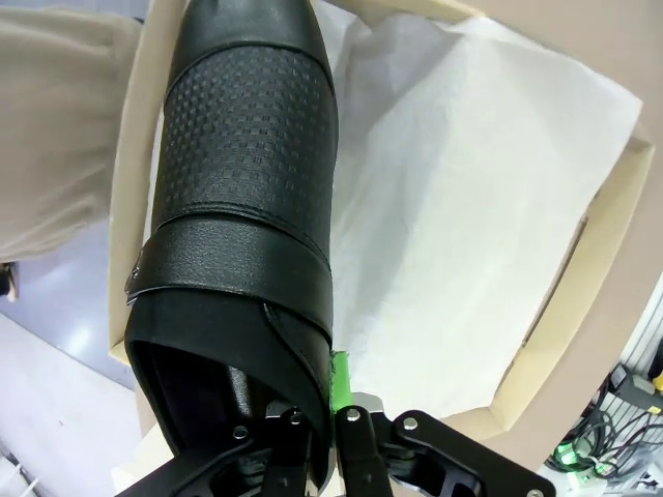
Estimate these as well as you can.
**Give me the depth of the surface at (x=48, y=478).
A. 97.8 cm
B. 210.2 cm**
B.

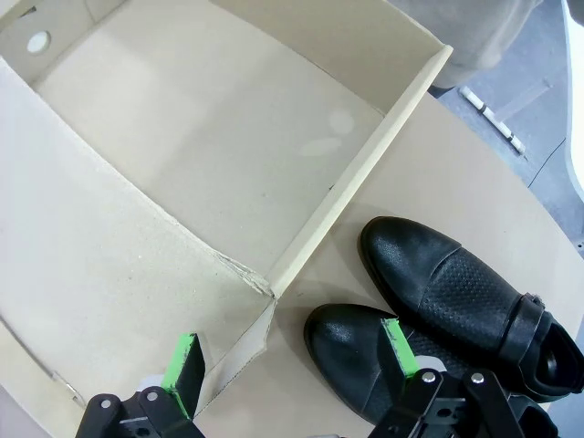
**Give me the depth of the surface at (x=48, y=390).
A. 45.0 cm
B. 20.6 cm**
B.

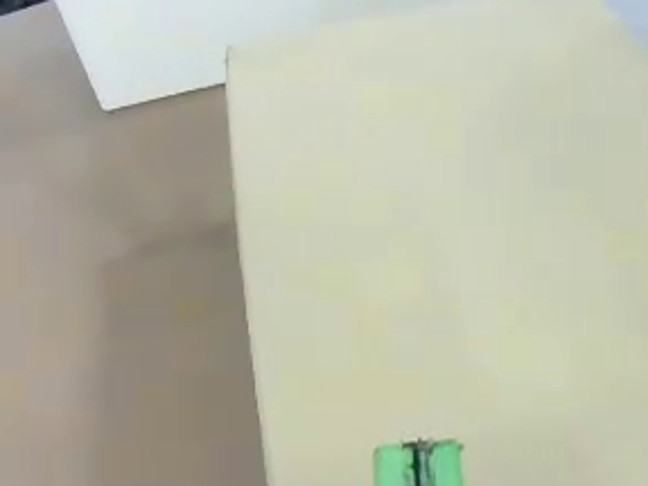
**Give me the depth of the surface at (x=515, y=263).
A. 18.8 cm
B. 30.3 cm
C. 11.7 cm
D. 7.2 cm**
B.

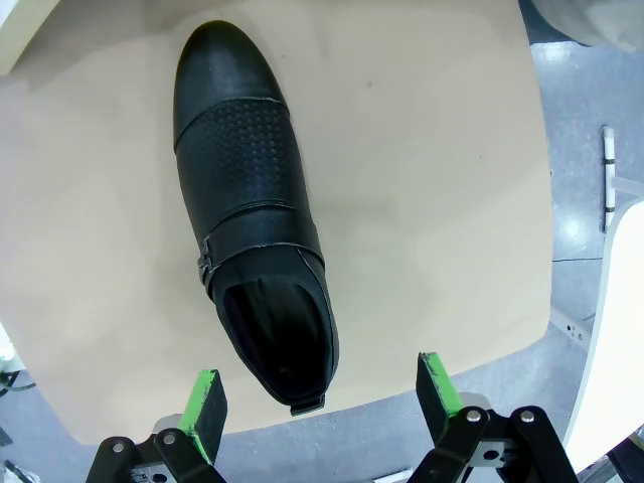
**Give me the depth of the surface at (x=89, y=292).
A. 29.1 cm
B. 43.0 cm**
A.

